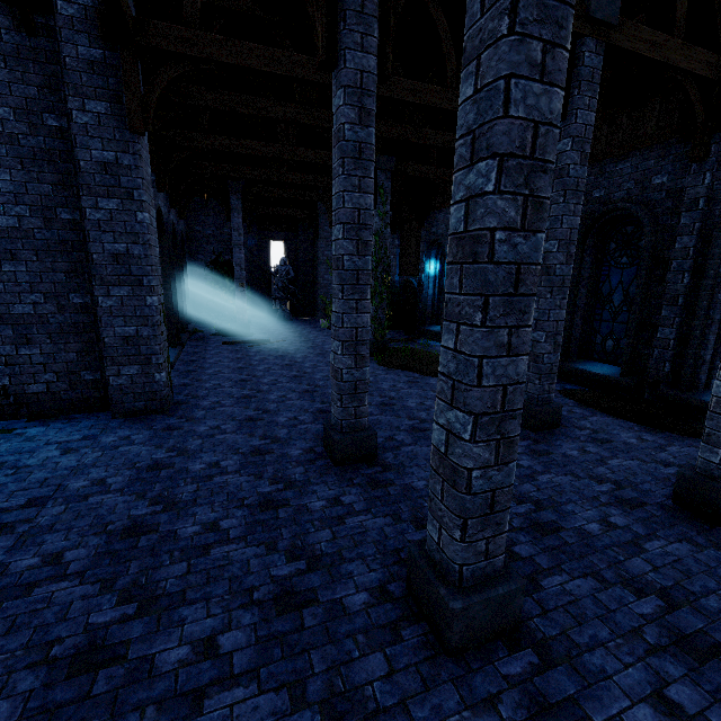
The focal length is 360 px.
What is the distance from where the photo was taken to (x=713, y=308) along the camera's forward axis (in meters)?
7.24

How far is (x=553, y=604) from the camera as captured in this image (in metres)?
3.28

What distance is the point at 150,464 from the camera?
5.54m

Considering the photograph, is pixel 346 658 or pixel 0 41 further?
pixel 0 41

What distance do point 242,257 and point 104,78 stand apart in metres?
11.3

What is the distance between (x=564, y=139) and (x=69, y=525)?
9045mm

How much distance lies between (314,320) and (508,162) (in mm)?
22839

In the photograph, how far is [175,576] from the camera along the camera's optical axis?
11.5 feet

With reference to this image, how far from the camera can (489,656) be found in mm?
2812

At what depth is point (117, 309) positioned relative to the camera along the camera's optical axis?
689cm

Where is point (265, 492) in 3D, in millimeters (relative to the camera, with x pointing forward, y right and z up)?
(4879, -1288, -1791)

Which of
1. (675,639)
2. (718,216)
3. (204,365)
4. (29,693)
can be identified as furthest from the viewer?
(204,365)

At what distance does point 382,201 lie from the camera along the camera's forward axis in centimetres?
1300

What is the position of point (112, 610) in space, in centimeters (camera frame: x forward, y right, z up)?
(314, -216, -217)

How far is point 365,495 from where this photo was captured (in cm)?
487

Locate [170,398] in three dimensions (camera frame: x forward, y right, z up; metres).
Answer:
(8.08, -4.25, -0.85)

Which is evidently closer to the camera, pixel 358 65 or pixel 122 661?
pixel 122 661

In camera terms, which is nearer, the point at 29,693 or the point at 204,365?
the point at 29,693

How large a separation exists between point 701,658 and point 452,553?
2.13 metres

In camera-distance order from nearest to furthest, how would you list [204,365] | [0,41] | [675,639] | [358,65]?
[675,639] < [358,65] < [0,41] < [204,365]

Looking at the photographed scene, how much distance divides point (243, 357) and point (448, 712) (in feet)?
38.7

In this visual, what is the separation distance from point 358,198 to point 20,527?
18.8 feet

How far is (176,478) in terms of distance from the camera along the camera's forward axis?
519 cm
